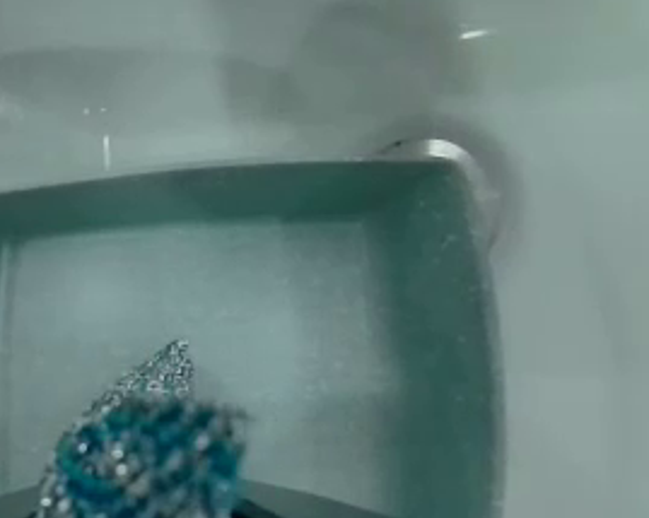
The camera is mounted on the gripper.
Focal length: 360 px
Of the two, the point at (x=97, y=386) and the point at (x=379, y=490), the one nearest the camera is the point at (x=97, y=386).
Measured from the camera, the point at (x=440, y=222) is 14.7 cm away.
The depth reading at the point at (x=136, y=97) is 15.6 cm.
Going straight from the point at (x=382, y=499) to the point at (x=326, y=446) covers 3.3 cm.
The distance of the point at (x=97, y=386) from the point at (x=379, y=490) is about 12.3 cm.
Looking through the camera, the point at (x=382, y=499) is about 13.8 cm away.
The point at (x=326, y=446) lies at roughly 13.8 cm from the camera.
